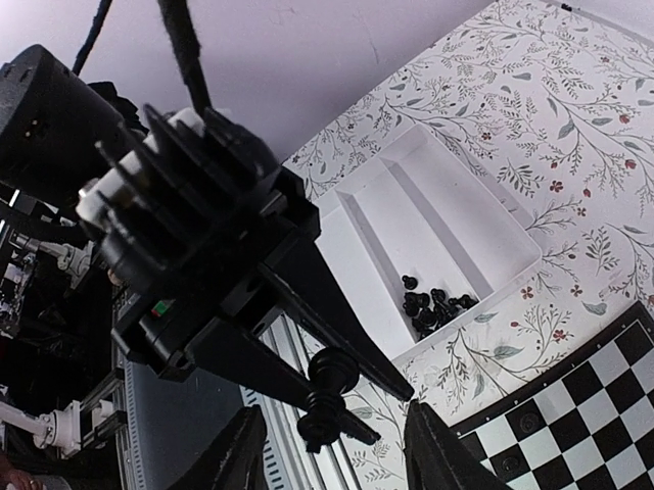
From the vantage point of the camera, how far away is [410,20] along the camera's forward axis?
0.595 metres

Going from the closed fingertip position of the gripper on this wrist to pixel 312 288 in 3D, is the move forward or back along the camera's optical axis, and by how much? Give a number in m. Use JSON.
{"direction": "forward", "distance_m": 0.033}

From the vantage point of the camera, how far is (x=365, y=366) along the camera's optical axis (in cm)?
12.7

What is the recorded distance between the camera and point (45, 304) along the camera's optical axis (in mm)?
2539

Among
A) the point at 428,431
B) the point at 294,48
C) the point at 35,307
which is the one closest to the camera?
the point at 428,431

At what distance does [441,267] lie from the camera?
39.2cm

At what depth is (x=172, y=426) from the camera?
0.528 metres

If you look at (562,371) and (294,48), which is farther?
(294,48)

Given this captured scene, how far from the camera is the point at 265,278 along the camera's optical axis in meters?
0.127

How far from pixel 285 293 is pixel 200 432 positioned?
1.638ft

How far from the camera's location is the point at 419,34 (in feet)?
2.039

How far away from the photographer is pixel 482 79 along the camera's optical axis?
18.86 inches

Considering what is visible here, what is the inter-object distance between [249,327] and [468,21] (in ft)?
2.290

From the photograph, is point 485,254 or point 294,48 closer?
point 485,254

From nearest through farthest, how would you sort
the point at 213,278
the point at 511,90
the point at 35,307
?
1. the point at 213,278
2. the point at 511,90
3. the point at 35,307

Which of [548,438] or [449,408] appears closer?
[548,438]

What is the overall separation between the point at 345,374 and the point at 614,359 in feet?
0.931

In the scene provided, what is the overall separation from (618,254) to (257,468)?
15.01 inches

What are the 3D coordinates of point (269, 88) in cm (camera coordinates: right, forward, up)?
(-11.3, 61.3, 29.4)

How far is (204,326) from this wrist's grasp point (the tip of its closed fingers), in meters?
0.055

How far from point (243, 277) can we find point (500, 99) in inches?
19.08

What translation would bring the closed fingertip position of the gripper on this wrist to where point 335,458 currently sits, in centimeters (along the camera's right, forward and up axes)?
(0.7, 26.4, -20.2)

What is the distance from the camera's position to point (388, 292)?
1.319ft

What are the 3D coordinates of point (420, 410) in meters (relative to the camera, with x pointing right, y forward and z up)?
(0.025, 0.084, -0.045)

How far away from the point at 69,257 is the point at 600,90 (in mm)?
1583

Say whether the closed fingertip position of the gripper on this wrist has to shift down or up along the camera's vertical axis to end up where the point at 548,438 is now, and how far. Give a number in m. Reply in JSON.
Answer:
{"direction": "down", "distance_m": 0.124}

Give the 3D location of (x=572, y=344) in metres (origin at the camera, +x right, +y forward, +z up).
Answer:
(0.239, 0.274, -0.099)
